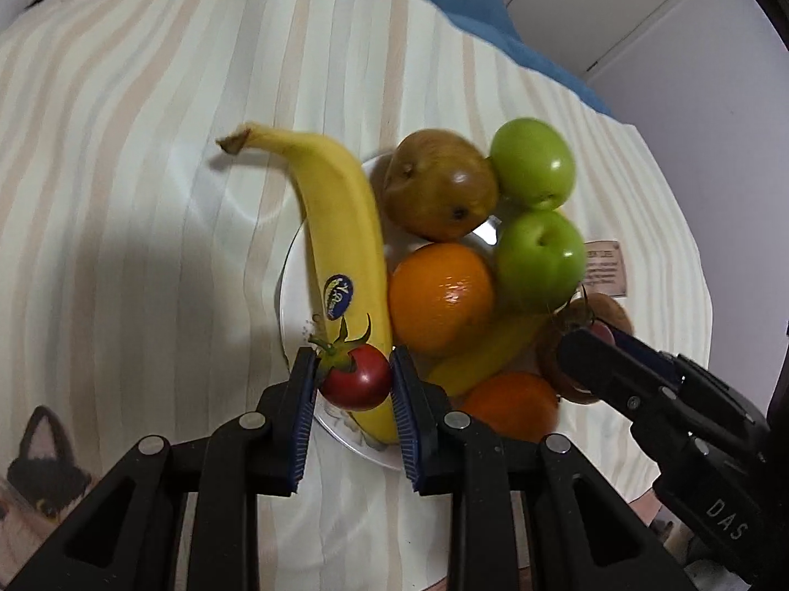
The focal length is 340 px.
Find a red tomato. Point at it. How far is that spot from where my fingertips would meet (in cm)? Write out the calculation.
Where the fingertips would meet: pixel (347, 352), depth ≈ 13.1 cm
Red tomato: pixel (362, 387), depth ≈ 11.1 cm
Ahead = object depth - fingertip depth = 11.1 - 13.1 = -2.0 cm
Right of the fingertips ≈ 0.5 cm
Down from the fingertips ≈ 0.7 cm
Total distance = √(ahead² + right² + down²) = √((-2.0)² + 0.5² + 0.7²) = 2.2 cm
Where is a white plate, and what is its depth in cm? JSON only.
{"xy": [298, 300], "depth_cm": 17.3}
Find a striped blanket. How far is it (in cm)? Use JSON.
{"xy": [96, 268], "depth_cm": 13.4}
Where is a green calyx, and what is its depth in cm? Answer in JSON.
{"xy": [335, 355], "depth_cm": 11.8}
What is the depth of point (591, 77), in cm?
161.4
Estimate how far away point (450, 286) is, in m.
0.16
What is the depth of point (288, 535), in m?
0.14
